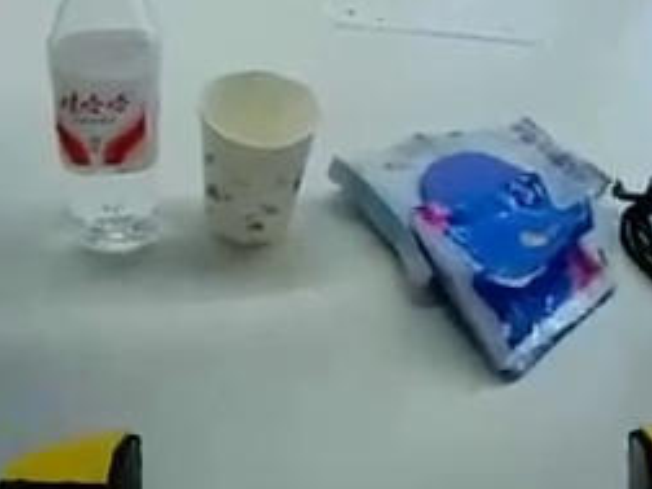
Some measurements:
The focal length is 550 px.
Q: A time-of-flight sensor at the camera times light round trips. Which gives the longer round trip: the bottle at <102, 42> or the blue tissue pack?
A: the blue tissue pack
Q: Held up as a printed transparency and seen from its reverse side, which side of the blue tissue pack would the bottle at <102, 42> be on, right or left?
A: right
Q: Which way should the blue tissue pack be pushed to move it toward the middle of the photo, left or right?
A: left
Q: In a horizontally flipped copy of this photo, is the bottle at <102, 42> to the right or left of the paper cup?
A: right
Q: If pixel rows were numbered from the bottom of the photo upward, which of the paper cup or the blue tissue pack would sit on a lower-numbered row?
A: the blue tissue pack
Q: In a re-render with exponential distance fog, which would show weaker contrast, the bottle at <102, 42> or the blue tissue pack?
A: the blue tissue pack
